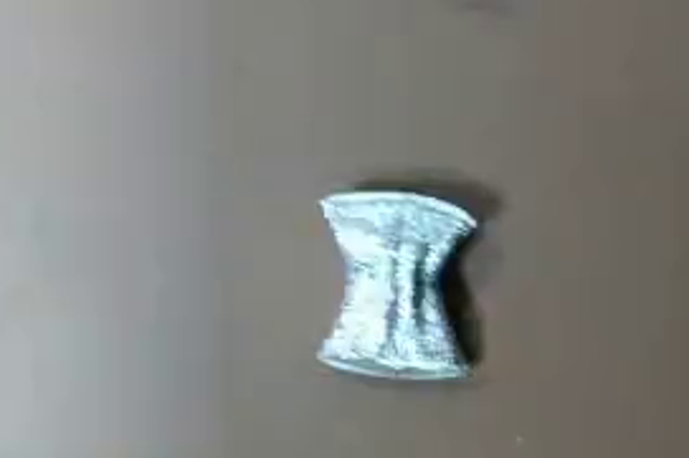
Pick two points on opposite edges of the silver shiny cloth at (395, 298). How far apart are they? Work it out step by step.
Real span: about 11.4 cm
Edges: (391, 375), (401, 193)
Span in the image = sqrt((401 - 391)^2 + (375 - 193)^2) = 182 px
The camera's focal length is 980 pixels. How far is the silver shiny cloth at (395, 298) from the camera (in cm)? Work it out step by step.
Depth = focal length * real span / span in the image = 980 * 11.4 / 182 = 61.4 cm
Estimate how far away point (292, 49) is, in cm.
61.8
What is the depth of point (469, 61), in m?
0.614
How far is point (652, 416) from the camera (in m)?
0.627
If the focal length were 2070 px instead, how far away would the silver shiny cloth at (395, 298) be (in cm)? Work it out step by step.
Depth = focal length * real span / span in the image = 2070 * 11.4 / 182 = 129.7 cm
